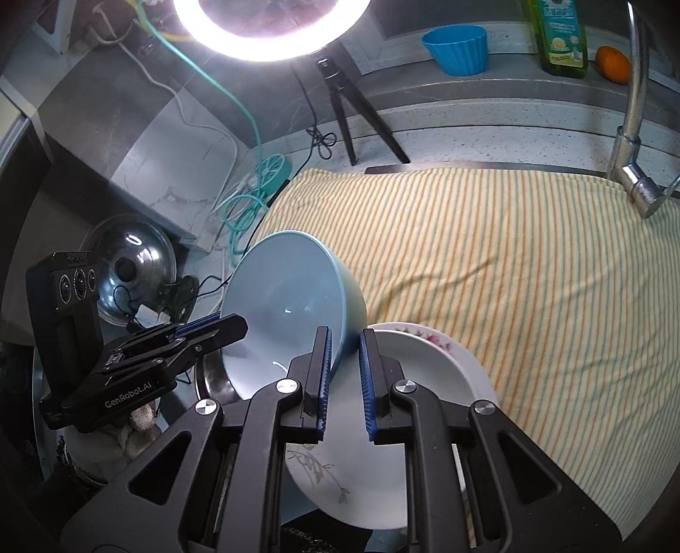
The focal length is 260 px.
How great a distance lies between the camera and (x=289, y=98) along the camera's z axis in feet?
1.48

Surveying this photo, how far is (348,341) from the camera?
11.4 centimetres

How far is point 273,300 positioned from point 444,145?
0.37 metres

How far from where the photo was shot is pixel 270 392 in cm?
7.4

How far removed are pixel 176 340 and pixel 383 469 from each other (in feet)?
0.65

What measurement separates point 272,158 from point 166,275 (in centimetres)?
42.9

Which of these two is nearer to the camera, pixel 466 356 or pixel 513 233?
pixel 466 356

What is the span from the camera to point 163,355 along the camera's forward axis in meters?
0.12

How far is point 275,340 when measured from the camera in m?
0.17

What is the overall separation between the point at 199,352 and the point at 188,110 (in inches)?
24.94

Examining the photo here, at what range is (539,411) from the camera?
153 millimetres

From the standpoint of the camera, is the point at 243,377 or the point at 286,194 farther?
the point at 286,194

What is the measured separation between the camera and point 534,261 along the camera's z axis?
0.21 m

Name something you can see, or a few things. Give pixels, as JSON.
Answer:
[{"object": "floral plate", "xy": [425, 383]}]

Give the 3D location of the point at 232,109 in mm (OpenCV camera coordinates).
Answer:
(-267, -392, 515)

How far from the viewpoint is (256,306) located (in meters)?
0.17

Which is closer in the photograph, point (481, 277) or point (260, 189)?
point (481, 277)

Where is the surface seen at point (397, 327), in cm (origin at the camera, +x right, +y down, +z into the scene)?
(5.0, 5.3, 23.0)
